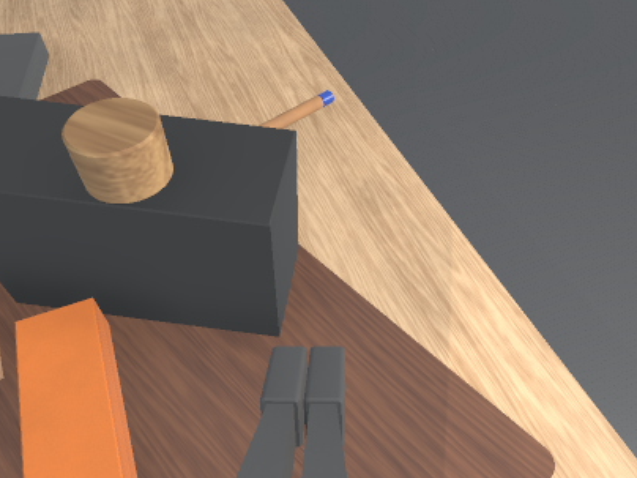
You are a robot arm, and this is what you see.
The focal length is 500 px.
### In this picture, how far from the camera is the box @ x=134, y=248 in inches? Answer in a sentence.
The box @ x=134, y=248 sits about 9.0in away.

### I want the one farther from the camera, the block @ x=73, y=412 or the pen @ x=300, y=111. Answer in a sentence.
That's the pen.

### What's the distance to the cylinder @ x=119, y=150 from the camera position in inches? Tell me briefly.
7.4in.

